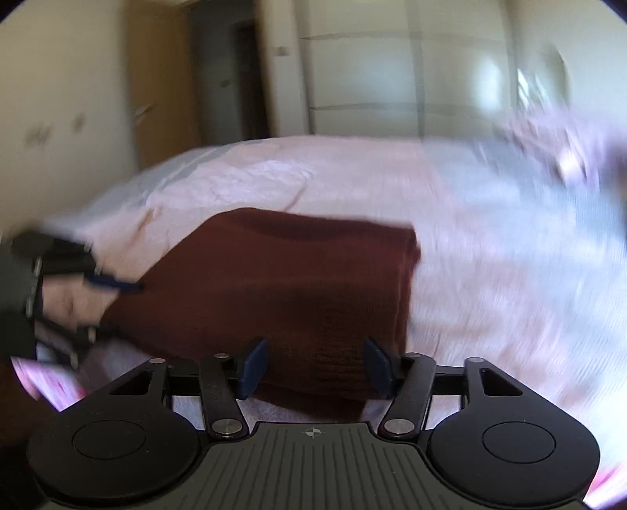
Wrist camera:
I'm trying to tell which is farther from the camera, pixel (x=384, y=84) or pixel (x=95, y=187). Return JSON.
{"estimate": "pixel (x=384, y=84)"}
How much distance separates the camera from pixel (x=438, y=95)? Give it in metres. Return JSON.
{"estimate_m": 2.06}
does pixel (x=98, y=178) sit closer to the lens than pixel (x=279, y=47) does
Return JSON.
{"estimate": true}
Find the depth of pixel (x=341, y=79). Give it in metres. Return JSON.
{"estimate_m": 2.19}
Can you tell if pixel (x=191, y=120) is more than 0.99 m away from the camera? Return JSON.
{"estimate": true}
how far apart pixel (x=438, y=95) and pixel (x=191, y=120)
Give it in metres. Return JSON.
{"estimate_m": 2.18}
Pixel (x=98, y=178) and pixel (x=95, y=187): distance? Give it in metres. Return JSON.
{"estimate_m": 0.06}
